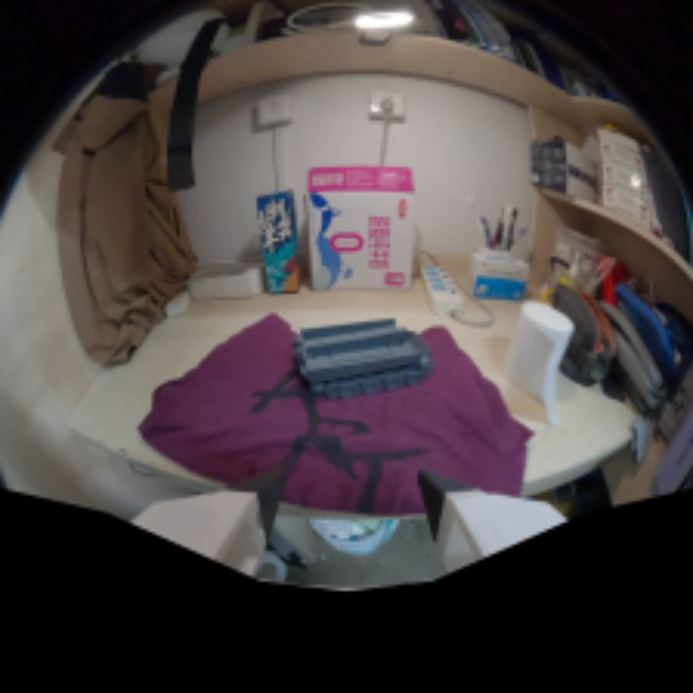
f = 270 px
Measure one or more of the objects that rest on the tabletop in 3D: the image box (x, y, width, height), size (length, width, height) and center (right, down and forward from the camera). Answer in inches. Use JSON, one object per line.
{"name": "purple t-shirt", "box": [139, 316, 393, 201], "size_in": [17.5, 11.0, 1.1], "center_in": [-0.5, 2.2, 12.6]}

